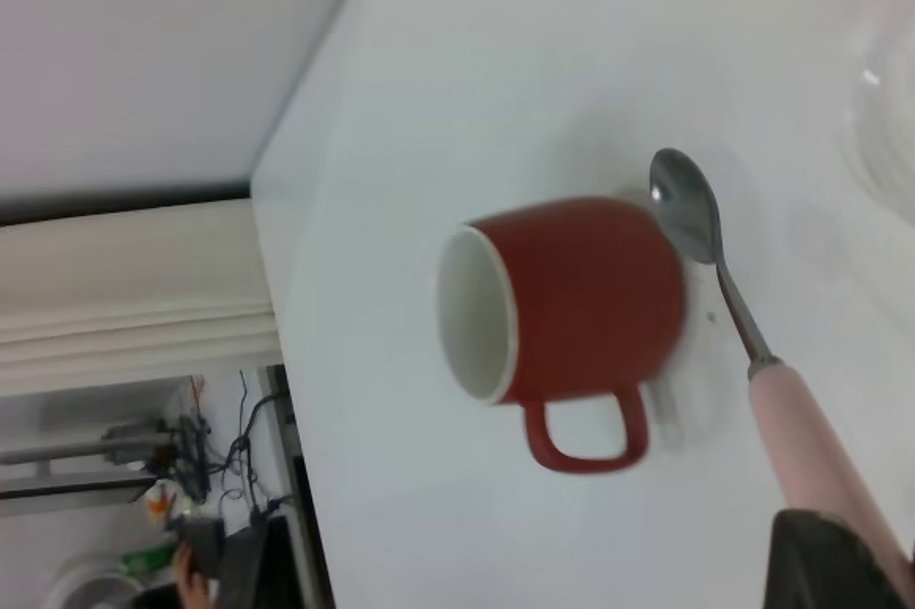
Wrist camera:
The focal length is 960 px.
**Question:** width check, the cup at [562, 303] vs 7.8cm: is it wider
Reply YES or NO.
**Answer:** YES.

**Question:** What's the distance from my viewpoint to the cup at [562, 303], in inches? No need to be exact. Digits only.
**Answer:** 15

